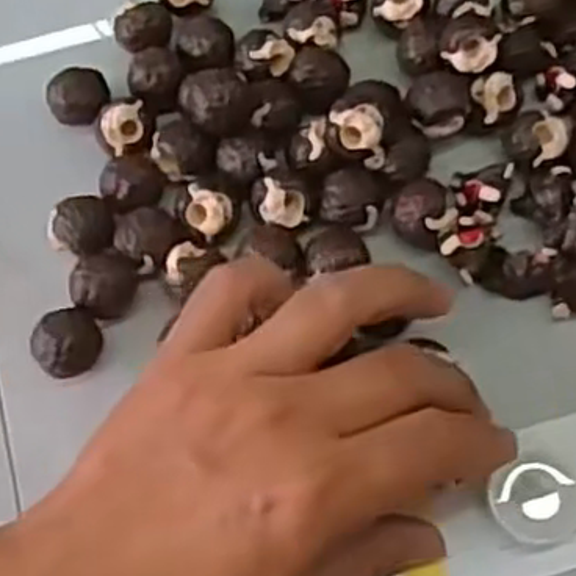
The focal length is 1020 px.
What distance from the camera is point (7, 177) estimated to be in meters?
0.432

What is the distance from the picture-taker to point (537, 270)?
38.5cm

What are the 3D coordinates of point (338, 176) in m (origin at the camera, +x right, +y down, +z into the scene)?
(0.020, -0.044, 0.399)

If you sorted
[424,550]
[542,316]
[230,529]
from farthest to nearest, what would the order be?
[542,316] → [424,550] → [230,529]

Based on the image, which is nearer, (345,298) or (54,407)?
(345,298)

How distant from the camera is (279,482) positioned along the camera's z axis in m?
0.292

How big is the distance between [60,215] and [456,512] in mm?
185

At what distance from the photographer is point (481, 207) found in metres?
0.400

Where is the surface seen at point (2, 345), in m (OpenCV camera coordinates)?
(-0.112, 0.022, 0.405)

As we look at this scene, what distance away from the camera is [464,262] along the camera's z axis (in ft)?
1.275

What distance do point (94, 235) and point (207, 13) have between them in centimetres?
11.7

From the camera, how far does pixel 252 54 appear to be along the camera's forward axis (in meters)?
0.417

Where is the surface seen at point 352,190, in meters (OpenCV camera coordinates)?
(0.025, -0.038, 0.396)

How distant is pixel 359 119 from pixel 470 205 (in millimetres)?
57

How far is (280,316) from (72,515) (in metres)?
0.085

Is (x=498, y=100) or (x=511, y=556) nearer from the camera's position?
(x=511, y=556)

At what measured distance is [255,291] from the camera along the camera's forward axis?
329 millimetres

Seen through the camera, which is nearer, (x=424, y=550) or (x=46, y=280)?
(x=424, y=550)

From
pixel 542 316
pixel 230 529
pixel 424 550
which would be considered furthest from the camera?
pixel 542 316

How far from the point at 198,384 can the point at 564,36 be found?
223 mm

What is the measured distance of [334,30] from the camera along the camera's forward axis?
42.7 cm

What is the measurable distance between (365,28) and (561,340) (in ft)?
0.522

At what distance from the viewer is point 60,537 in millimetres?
305
